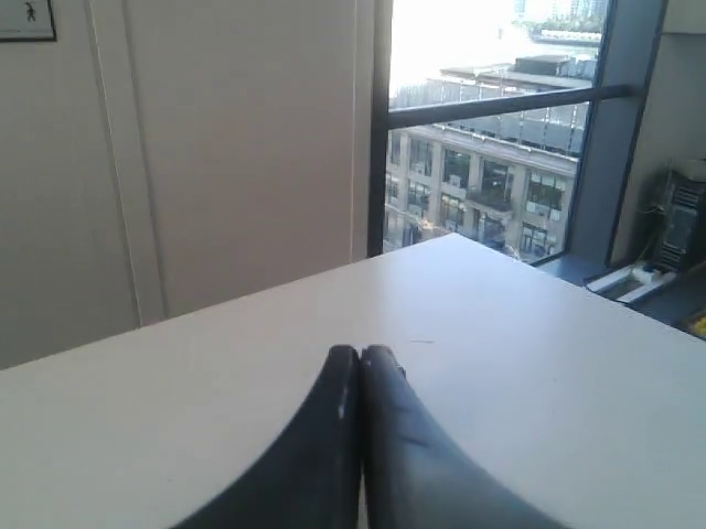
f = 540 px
* **table (x, y):** <530, 365>
